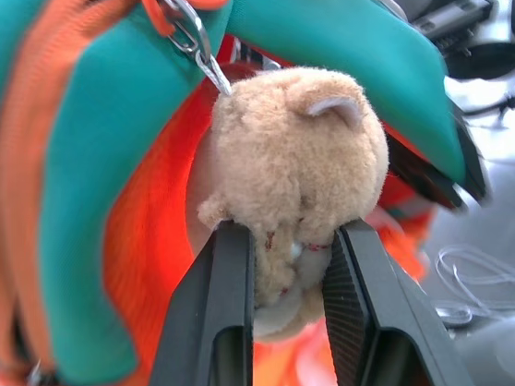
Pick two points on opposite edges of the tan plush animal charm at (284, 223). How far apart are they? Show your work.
Physical span ≈ 6.8 cm
Endpoints: (262, 340), (314, 67)
Apparent span = √((314 - 262)² + (340 - 67)²) = 278 px
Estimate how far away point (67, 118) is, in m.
0.08
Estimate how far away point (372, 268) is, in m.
0.07
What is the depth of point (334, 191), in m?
0.08
